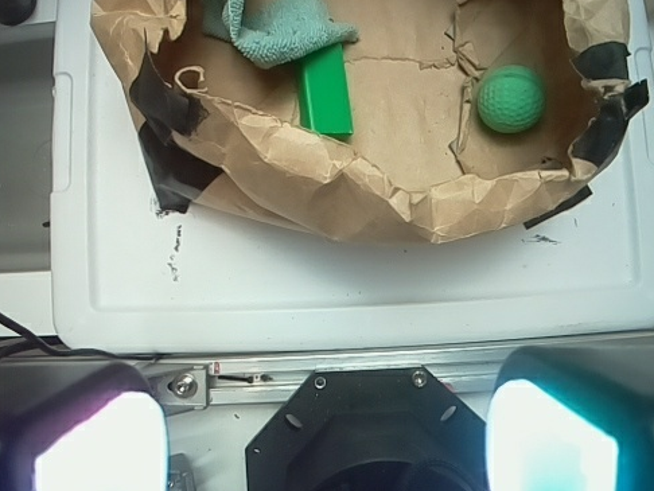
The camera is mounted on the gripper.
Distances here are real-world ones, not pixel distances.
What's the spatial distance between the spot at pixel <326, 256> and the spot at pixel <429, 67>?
roughly 14.4 centimeters

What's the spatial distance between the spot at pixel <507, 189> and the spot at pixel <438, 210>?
roughly 3.3 centimeters

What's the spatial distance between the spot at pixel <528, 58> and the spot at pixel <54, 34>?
roughly 33.2 centimeters

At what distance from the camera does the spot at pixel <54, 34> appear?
roughly 29.8 centimeters

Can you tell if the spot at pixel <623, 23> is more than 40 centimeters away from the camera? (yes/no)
no

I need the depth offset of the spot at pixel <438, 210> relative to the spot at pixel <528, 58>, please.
roughly -10.3 centimeters

